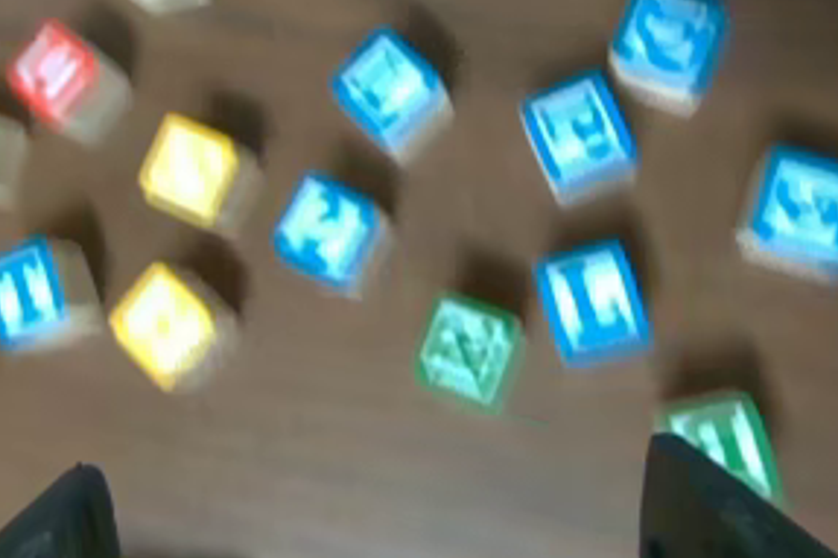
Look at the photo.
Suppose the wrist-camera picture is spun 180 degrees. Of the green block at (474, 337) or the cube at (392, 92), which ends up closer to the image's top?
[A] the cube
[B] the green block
B

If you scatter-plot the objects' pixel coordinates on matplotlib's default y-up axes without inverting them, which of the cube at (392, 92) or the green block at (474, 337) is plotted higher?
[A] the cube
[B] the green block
B

